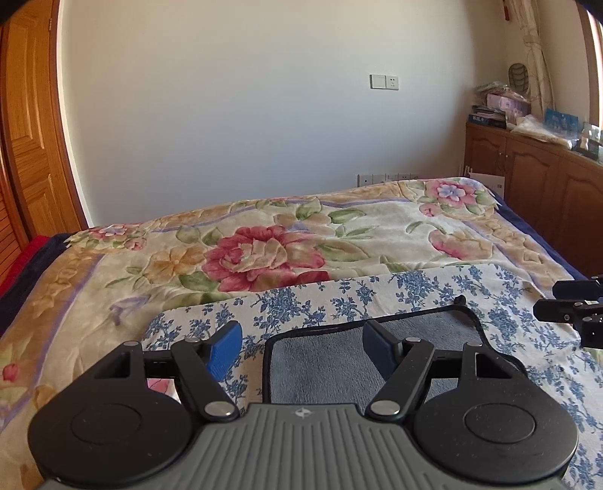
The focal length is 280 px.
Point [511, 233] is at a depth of 61.1cm.
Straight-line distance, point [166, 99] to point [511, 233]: 165.8cm.
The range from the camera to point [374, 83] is 130.6cm.
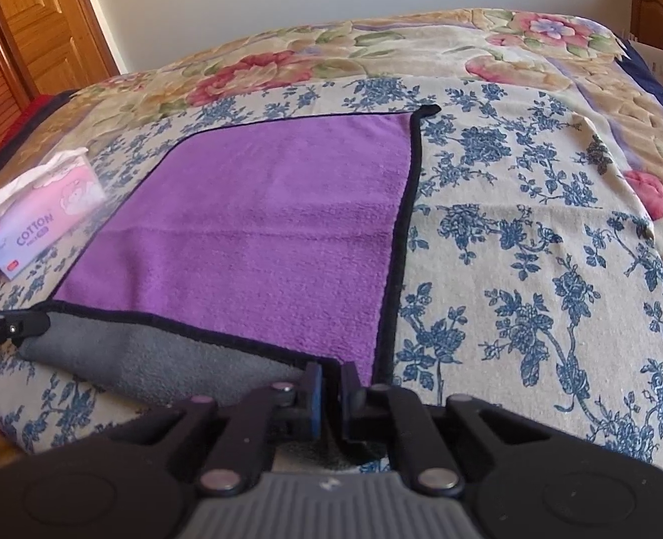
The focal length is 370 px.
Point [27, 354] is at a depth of 21.4cm.
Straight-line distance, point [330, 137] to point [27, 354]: 33.0cm.
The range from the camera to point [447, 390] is 16.3cm.
